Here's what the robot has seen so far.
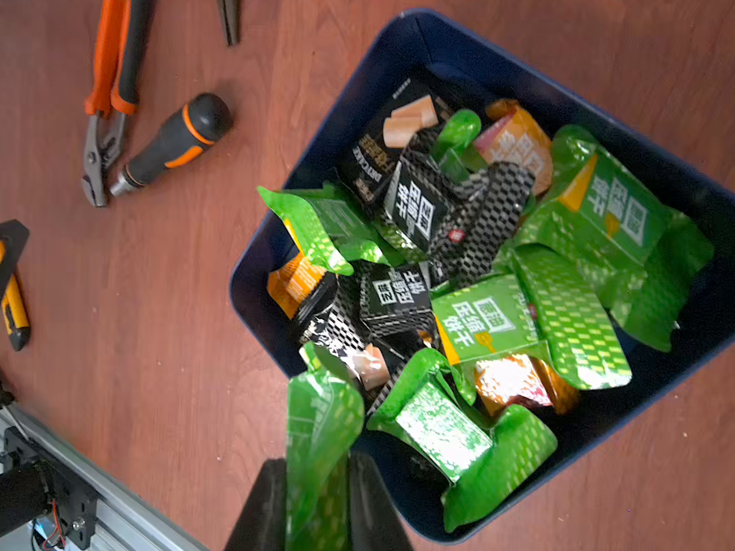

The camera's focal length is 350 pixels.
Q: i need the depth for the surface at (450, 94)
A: ~20.6 centimetres
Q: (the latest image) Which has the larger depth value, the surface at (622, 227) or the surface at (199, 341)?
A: The surface at (199, 341)
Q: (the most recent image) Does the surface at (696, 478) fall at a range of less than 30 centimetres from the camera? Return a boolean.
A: True
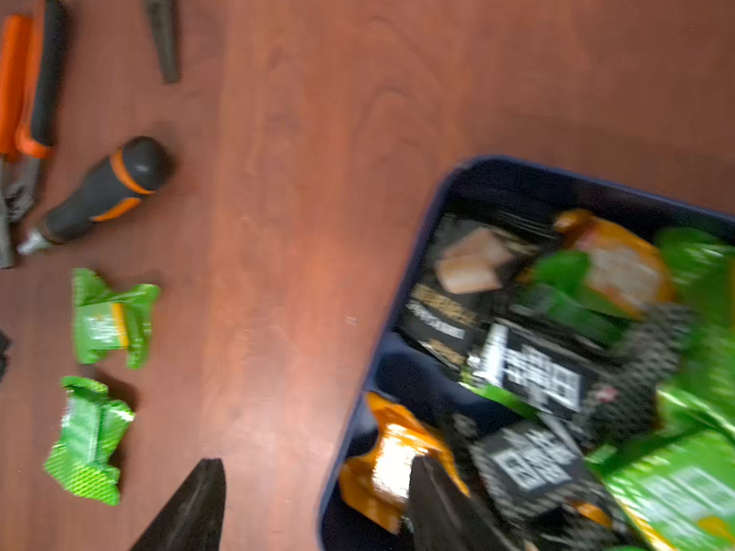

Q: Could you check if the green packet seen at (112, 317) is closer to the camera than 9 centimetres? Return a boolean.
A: False
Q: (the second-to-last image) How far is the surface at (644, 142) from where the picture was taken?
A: ~14.9 centimetres
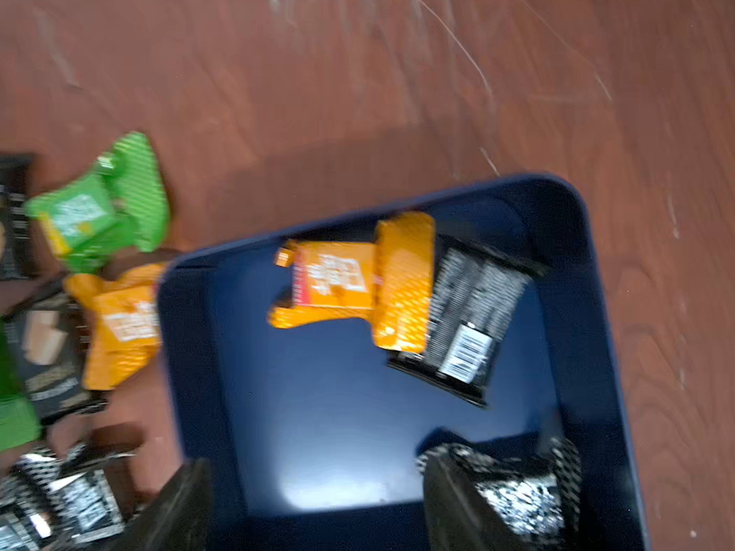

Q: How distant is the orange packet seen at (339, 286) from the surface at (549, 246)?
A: ~10.6 centimetres
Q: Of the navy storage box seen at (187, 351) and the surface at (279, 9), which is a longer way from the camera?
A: The surface at (279, 9)
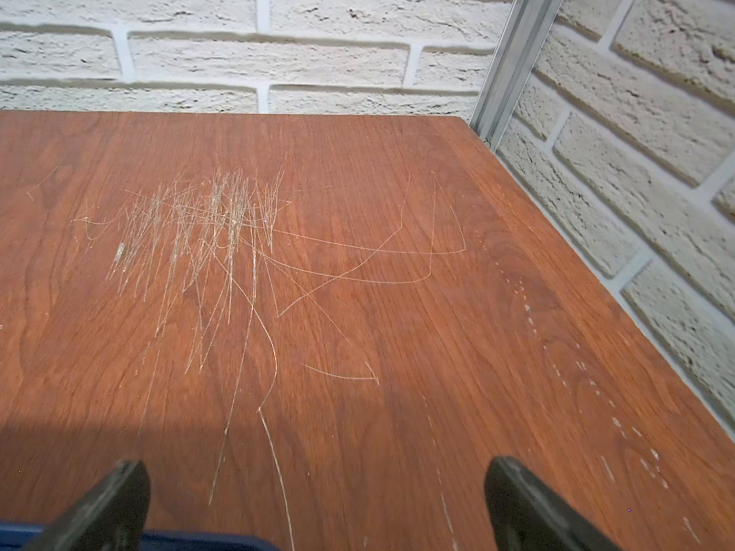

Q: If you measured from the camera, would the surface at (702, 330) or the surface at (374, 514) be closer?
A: The surface at (374, 514)
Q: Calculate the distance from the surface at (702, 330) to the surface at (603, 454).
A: ~14.2 centimetres
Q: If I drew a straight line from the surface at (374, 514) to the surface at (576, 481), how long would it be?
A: ~10.3 centimetres
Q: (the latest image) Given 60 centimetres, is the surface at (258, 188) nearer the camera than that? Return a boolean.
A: True
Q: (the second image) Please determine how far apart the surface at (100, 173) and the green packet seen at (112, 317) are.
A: ~8.9 centimetres
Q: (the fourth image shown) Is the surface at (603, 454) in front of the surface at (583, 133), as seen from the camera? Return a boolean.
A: True
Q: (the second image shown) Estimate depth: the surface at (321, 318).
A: ~21.8 centimetres
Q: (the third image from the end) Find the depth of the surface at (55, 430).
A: ~25.6 centimetres
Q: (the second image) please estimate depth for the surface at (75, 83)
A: ~24.8 centimetres
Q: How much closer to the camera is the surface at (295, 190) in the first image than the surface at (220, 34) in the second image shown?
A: 3.9 centimetres
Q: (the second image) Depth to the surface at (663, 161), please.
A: ~19.2 centimetres
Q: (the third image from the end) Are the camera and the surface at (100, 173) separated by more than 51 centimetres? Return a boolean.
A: False
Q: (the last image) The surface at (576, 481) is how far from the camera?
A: ~18.5 centimetres
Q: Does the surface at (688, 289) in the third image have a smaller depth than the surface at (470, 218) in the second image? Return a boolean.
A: False
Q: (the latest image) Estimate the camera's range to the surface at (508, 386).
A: ~21.3 centimetres
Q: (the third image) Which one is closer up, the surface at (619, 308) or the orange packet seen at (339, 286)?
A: The orange packet seen at (339, 286)
